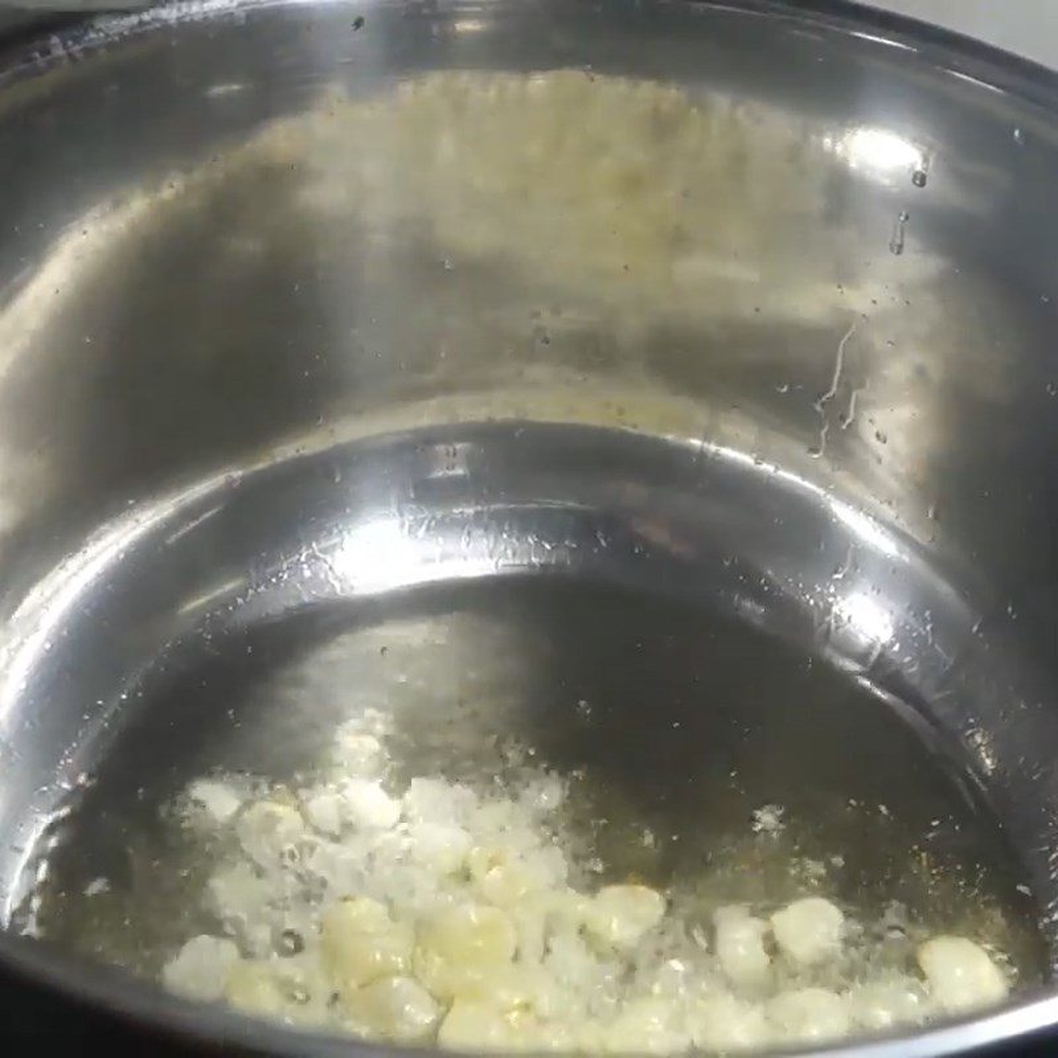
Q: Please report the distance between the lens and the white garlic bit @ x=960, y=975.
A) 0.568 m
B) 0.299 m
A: B) 0.299 m
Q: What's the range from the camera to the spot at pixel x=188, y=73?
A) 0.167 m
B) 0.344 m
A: B) 0.344 m
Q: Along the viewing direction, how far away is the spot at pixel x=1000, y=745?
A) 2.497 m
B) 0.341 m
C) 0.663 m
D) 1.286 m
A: B) 0.341 m
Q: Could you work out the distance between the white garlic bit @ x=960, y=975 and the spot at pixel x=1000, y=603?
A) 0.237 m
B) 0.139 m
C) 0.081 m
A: C) 0.081 m
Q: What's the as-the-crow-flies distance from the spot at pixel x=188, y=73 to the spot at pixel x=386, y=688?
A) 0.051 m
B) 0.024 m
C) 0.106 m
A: C) 0.106 m
